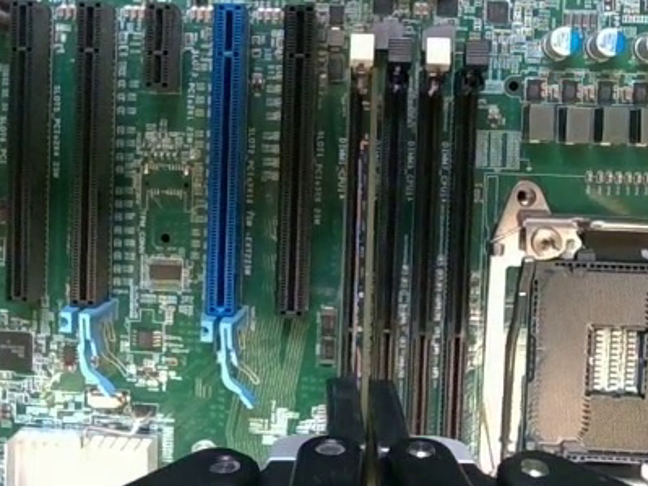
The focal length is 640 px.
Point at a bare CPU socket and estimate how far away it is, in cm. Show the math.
Position in the image: (622, 351)
Endpoints: (615, 463), (625, 220)
Size in the image = √((625 − 615)² + (463 − 220)²) = 243 px
Actual size ≈ 7.3 cm
Distance = focal length × actual size / size in the image = 640 × 7.3 / 243 = 19.2 cm
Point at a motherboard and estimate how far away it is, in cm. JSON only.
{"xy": [150, 200], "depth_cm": 19.7}
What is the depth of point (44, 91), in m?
0.194
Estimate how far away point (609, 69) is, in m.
0.187
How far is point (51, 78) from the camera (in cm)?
19.6
